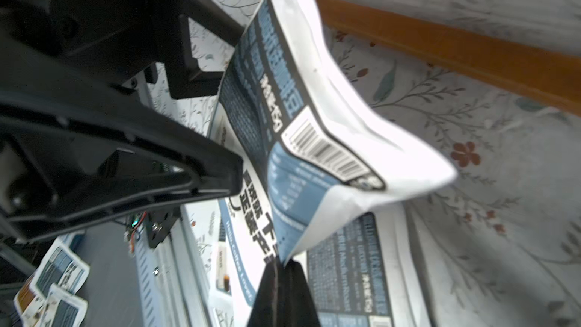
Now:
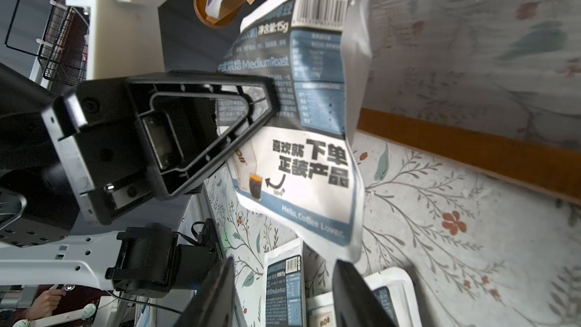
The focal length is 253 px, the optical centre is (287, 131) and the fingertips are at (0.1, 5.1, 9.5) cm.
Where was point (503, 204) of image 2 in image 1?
[532, 139]
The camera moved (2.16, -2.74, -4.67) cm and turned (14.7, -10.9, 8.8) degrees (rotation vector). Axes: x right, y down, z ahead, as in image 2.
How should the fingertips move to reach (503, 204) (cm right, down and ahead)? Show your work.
Same point in image 1: (532, 139)
Lens distortion: small
Corrected for the turn = (532, 139) rotated by (-14.7, 10.9, -8.8) degrees = (660, 163)
Disparity in x = 660 - 503 = 157 px
Pixels from centre = 660 - 287 = 373 px
Depth = (focal length × move right - pixels from centre × move ahead) / disparity = (253 × 2.16 - 373 × (-4.67)) / 157 = (546.48 - (-1741.91)) / 157 = 2288.39 / 157 = 14.6 cm
Right of the camera ≈ 12.5 cm
Down from the camera ≈ 3.9 cm
Offset = (right, down, depth) - fingertips = (12.5, 3.9, 14.6) - (0.1, 5.1, 9.5) = (12.4, -1.2, 5.1) cm
Between the fingers? no
